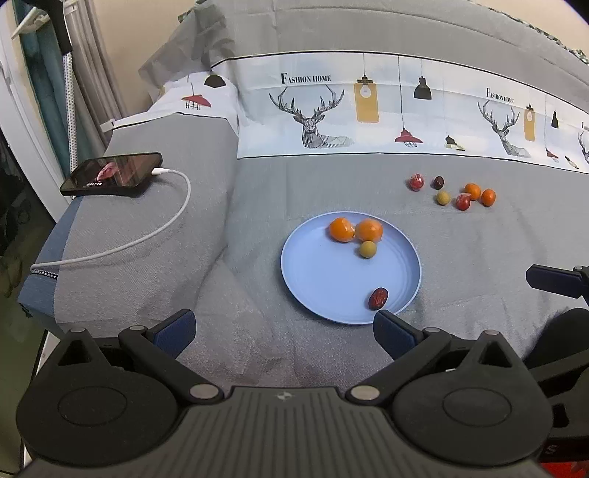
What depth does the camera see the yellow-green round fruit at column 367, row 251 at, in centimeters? 39 centimeters
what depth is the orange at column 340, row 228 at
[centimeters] 41 centimeters
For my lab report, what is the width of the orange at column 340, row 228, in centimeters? 4 centimeters
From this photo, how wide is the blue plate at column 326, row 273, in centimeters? 20 centimeters
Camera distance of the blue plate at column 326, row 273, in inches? 15 inches
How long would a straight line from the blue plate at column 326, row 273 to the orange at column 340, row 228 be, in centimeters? 7 centimeters
